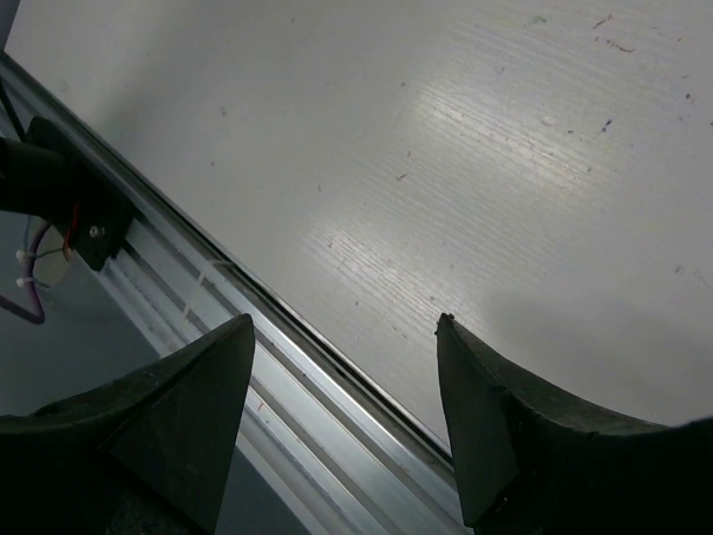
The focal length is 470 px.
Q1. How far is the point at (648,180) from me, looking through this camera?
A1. 8.2 in.

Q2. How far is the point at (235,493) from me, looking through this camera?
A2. 12.7 in.

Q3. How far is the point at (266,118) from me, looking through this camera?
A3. 13.0 in.

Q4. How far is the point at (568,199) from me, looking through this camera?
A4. 8.9 in.

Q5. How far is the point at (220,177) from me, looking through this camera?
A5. 13.8 in.

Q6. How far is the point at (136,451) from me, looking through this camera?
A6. 2.9 in.

